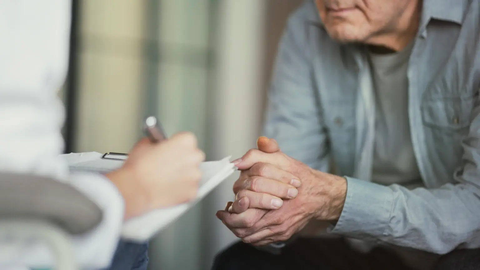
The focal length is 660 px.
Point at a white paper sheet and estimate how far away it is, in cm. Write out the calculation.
Pixel: (160, 216)
Endpoints: (70, 169), (208, 192)
Apparent size = √((208 - 70)² + (192 - 169)²) = 140 px
Physical size ≈ 18.0 cm
Distance from the camera = focal length · physical size / apparent size = 660 · 18.0 / 140 = 84.9 cm
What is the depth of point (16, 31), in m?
0.787
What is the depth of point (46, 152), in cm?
78.4
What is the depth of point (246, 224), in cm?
113.6
